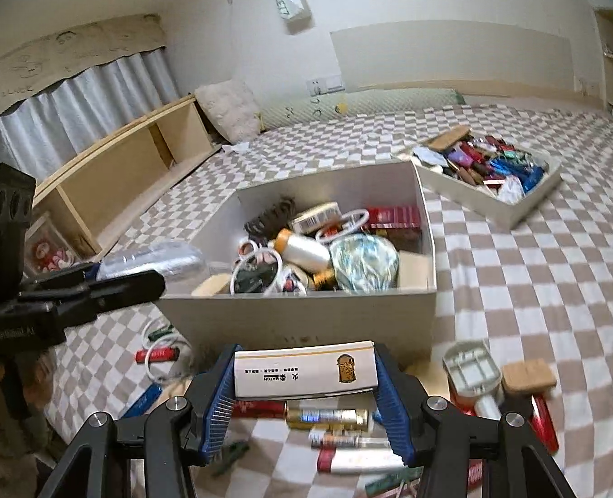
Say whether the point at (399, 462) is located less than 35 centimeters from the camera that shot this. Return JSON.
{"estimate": true}
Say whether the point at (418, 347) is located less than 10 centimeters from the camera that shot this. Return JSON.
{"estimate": false}
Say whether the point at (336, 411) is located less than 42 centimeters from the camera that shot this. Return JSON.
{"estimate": true}
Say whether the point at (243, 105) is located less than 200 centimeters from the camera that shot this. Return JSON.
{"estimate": true}
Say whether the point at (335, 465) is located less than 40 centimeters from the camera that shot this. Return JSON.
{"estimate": true}
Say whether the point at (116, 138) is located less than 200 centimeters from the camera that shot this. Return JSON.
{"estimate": true}
